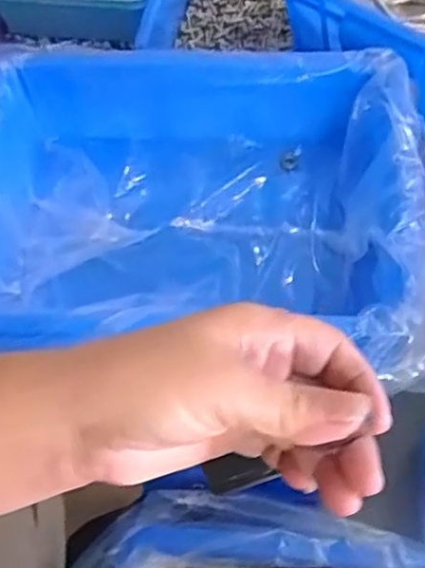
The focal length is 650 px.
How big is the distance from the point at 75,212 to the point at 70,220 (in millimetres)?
14

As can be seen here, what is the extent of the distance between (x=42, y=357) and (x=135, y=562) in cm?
35.2

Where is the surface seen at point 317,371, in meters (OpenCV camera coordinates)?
(0.046, 0.039, 0.276)

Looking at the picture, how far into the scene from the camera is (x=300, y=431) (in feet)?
0.796

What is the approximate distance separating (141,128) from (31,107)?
0.366ft

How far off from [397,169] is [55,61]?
0.358m

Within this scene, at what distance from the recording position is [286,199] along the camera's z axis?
719 millimetres

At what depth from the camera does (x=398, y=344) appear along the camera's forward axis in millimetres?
510

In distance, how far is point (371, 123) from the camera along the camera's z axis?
649 millimetres

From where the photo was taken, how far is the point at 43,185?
2.487 ft

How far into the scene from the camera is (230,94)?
0.712m

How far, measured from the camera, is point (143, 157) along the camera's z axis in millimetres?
771

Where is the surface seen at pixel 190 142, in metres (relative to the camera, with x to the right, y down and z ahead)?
(-0.021, -0.156, 0.770)

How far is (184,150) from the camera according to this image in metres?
0.770

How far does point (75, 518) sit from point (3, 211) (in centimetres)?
30.6

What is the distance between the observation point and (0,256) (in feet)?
2.261

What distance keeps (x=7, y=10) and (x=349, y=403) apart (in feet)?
3.172

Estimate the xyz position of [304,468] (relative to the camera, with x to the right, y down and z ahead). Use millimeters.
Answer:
(43, 86, 290)
